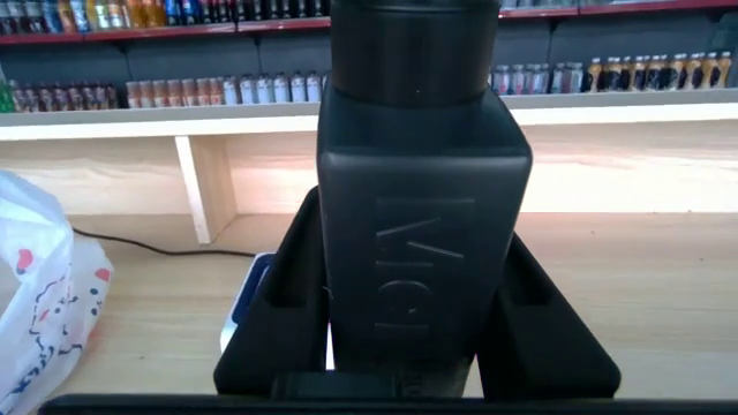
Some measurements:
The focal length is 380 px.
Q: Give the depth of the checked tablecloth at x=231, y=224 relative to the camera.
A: I can't tell, because I don't see any checked tablecloth.
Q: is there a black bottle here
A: yep
